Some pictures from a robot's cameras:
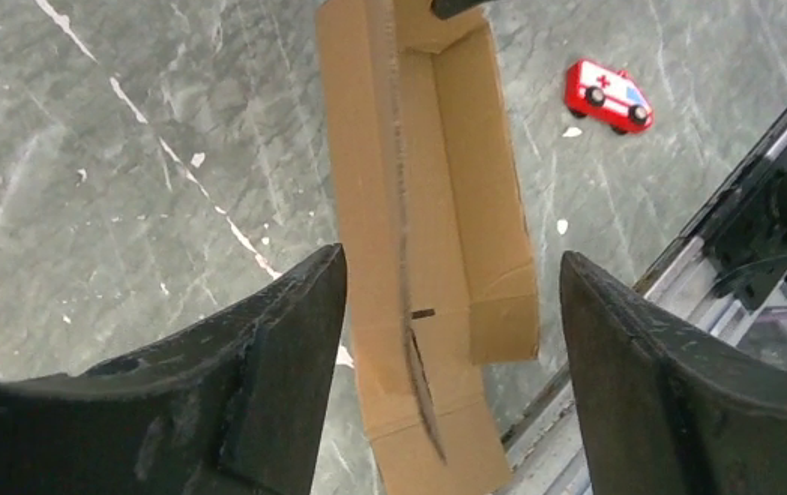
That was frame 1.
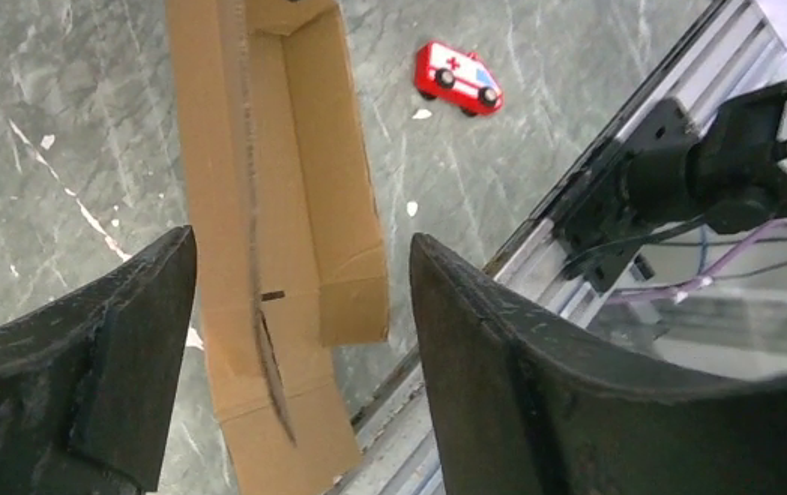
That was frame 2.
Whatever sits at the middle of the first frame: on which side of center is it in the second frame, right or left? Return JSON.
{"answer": "left"}

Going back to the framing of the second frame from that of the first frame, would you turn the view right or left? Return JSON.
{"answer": "right"}

